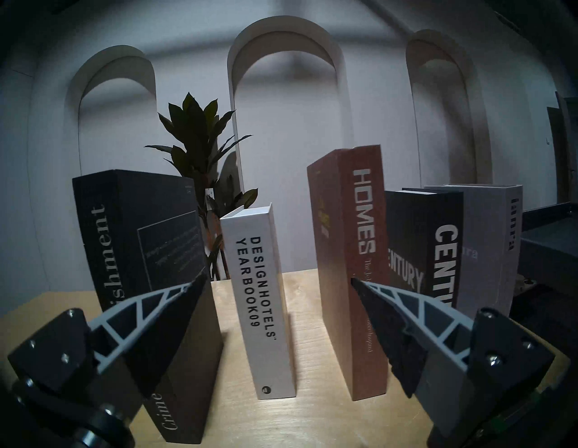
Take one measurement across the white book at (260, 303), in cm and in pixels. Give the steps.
Actual size: about 5.0 cm
Opposite edges: (236, 307), (285, 300)
Size in the image = sqrt((285 - 236)^2 + (307 - 300)^2) = 49 px
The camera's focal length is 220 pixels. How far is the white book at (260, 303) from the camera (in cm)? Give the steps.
Distance = focal length * actual size / size in the image = 220 * 5.0 / 49 = 22.4 cm
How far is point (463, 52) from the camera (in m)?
1.44
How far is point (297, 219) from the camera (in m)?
1.69
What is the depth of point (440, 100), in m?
1.65
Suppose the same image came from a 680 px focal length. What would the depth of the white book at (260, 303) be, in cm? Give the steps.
Distance = focal length * actual size / size in the image = 680 * 5.0 / 49 = 69.4 cm
